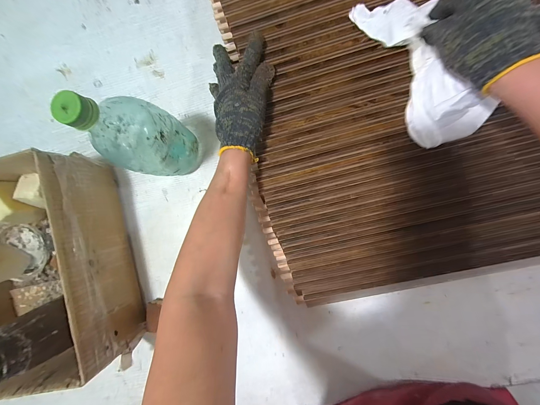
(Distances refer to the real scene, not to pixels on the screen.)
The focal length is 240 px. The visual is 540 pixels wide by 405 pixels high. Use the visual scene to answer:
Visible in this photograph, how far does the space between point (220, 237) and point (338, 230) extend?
0.551 feet

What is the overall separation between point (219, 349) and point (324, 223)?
20.7cm

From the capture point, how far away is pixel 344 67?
337mm

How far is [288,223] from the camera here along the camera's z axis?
350 millimetres

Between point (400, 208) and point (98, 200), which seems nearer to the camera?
point (400, 208)

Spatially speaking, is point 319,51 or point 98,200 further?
point 98,200

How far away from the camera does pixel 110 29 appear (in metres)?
0.433

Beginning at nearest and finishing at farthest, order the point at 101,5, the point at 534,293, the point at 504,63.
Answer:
the point at 504,63
the point at 534,293
the point at 101,5

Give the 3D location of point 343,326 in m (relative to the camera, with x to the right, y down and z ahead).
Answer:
(0.118, 0.202, 0.389)

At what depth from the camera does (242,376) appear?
41.5cm

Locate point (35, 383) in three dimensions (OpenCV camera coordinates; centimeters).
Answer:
(-32.4, 25.1, 33.2)

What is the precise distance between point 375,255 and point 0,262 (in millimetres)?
592

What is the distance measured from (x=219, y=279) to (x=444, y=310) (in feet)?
1.146

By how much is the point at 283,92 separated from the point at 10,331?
476 millimetres

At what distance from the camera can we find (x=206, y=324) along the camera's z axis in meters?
0.217

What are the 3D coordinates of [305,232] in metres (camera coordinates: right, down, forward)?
(0.051, 0.043, 0.347)

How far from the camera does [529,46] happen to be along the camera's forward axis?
0.224m

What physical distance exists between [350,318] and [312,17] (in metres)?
0.458

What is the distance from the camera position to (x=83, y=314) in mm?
323

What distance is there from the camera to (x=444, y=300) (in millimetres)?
368

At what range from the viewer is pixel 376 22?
12.64 inches

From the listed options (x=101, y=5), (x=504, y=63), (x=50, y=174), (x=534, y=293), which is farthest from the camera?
(x=101, y=5)
